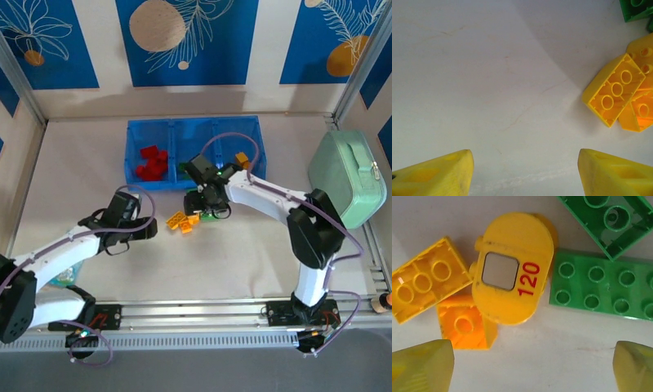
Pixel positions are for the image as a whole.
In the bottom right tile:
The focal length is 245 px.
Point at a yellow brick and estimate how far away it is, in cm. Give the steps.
Position in the image: (424, 278)
Edge pixels: (410, 260), (437, 303)
Size in the image = √((437 - 410)² + (303 - 260)²) = 51 px
Actual size ≈ 3.2 cm
Depth = focal length × actual size / size in the image = 245 × 3.2 / 51 = 15.4 cm
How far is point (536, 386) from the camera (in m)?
0.178
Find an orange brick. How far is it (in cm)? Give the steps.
Position in the image: (464, 324)
Edge pixels: (467, 294), (467, 348)
Size in the image = 348 - 294 = 54 px
Actual size ≈ 3.5 cm
Depth = focal length × actual size / size in the image = 245 × 3.5 / 54 = 15.9 cm
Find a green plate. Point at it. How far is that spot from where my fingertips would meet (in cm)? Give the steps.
Where the fingertips would meet: at (534, 351), depth ≈ 9.4 cm
Green plate: at (613, 285), depth ≈ 13.2 cm
Forward = object depth - fingertip depth = 13.2 - 9.4 = 3.8 cm
Right of the fingertips ≈ 4.3 cm
Down from the fingertips ≈ -2.3 cm
Total distance = √(forward² + right² + down²) = √(3.8² + 4.3² + (-2.3)²) = 6.2 cm
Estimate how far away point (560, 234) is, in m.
0.151
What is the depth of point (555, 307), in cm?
16.2
